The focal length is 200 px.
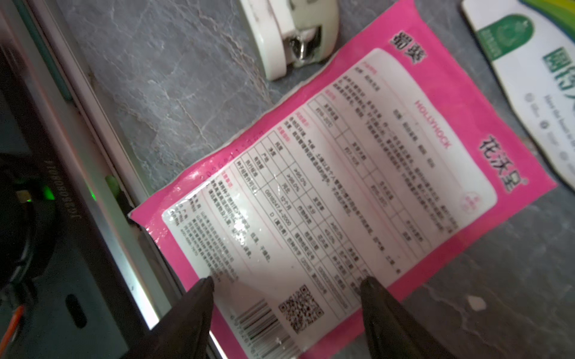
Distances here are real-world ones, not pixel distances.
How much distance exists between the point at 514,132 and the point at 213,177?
0.491ft

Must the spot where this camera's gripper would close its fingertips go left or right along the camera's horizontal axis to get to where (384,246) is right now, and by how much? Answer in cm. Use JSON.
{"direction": "right", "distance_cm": 4.9}

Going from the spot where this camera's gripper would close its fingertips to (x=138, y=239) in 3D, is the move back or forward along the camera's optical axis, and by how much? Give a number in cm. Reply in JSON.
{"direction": "forward", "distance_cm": 1.8}

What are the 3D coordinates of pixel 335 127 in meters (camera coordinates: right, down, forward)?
(0.027, -0.023, 0.102)

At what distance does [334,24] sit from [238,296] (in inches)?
4.87

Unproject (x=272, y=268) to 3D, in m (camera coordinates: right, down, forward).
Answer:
(-0.006, 0.043, 0.100)

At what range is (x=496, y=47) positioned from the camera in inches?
3.91

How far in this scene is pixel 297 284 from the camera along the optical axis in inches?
3.92

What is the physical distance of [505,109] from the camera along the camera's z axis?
10.0 cm

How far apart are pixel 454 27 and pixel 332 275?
134 mm

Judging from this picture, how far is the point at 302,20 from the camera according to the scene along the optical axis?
80mm

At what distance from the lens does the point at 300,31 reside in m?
0.082

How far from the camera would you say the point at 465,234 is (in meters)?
0.097

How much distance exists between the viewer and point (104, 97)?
11.2 cm

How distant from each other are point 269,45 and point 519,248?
0.477ft

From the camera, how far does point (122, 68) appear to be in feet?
0.368

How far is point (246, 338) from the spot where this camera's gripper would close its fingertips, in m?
0.031

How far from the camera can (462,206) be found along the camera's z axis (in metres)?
0.097

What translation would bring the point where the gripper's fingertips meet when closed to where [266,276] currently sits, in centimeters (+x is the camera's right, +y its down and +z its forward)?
(-0.9, -0.4, 0.5)

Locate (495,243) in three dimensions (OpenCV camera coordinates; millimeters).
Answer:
(103, 31, 97)

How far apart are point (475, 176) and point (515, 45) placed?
0.210 feet
